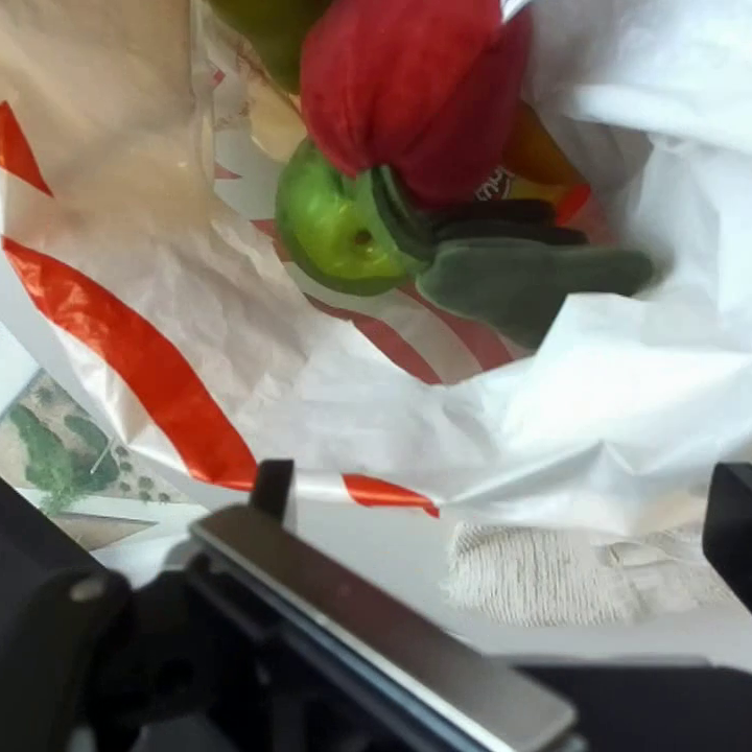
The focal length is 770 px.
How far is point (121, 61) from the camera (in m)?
0.288
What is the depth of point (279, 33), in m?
0.299
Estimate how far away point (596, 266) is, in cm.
27.0
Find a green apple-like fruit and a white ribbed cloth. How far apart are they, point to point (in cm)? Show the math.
Green apple-like fruit: pixel (330, 228), depth ≈ 33.0 cm
White ribbed cloth: pixel (539, 578), depth ≈ 54.1 cm
Difference across the image ≈ 24.8 cm
Depth difference = 54.1 - 33.0 = 21.1 cm
Straight-line distance = √(difference across the image² + depth difference²) = √(24.8² + 21.1²) = 32.6 cm
